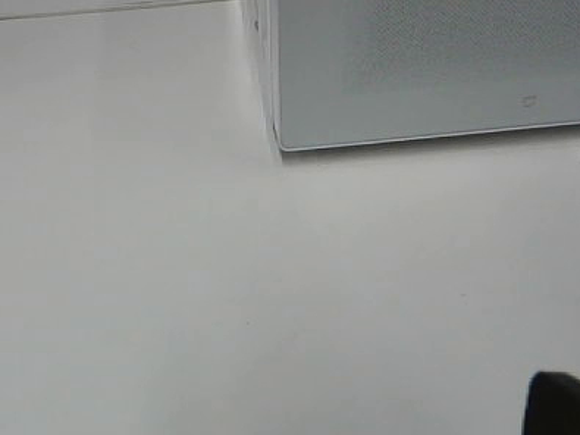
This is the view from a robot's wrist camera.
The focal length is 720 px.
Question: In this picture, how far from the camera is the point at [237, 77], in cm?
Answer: 59.8 centimeters.

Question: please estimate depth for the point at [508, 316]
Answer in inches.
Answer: 17.1 inches.

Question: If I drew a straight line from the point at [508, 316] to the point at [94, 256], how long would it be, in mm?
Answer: 262 millimeters.

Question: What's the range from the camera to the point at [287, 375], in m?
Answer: 0.411 meters.

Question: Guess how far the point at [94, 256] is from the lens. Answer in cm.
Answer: 47.5 centimeters.

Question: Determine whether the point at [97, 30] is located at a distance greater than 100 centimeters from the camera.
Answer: No.

